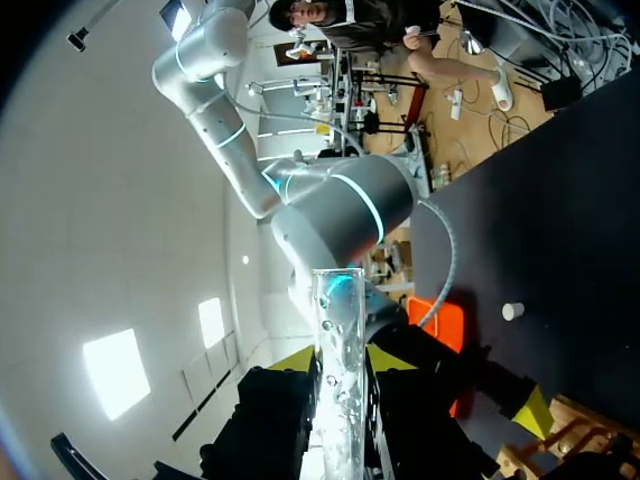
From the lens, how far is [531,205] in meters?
0.20

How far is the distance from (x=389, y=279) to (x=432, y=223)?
9.940 ft

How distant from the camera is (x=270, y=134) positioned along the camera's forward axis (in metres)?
5.60

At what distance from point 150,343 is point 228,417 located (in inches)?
73.71

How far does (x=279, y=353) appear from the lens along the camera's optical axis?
4.94 meters

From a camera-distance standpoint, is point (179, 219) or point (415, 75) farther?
point (179, 219)

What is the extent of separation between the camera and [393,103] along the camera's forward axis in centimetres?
265.9

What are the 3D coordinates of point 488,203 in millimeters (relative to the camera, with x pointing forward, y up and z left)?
(294, 61, -253)

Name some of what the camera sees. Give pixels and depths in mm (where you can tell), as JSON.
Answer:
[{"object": "small stopper", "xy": [512, 310], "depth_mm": 211}, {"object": "clear glass test tube", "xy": [340, 325]}]

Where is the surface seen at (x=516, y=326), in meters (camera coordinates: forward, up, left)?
(0.223, -0.112, -0.262)

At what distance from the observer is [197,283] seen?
2717 millimetres

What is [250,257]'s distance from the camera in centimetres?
470.1

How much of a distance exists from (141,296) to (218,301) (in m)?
1.63

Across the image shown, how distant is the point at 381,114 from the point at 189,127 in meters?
2.81

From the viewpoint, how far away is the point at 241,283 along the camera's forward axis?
13.235ft

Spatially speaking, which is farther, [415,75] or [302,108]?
[302,108]

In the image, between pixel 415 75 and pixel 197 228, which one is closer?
pixel 415 75

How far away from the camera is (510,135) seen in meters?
0.86
